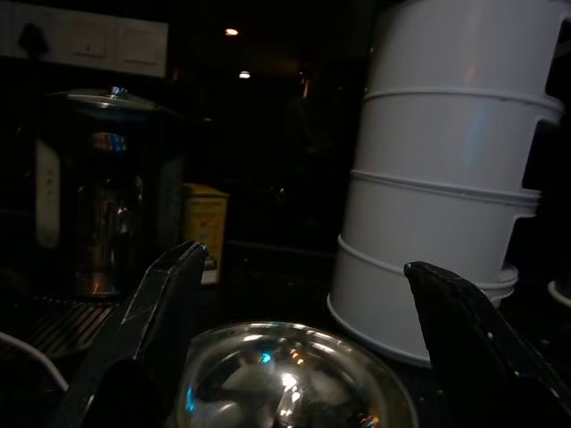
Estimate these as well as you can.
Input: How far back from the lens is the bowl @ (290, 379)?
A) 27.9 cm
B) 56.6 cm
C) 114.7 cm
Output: A)
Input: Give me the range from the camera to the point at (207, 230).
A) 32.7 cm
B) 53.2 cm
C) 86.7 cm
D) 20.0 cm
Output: B)
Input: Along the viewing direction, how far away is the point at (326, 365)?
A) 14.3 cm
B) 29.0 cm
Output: B)
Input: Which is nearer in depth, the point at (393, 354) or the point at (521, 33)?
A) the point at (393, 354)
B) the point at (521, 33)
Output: B)
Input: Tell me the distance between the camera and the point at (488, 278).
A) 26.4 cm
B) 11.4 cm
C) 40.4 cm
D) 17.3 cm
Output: C)
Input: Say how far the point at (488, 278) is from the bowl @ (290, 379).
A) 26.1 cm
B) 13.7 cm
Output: A)
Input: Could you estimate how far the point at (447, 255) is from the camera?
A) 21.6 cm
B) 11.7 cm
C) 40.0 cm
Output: C)
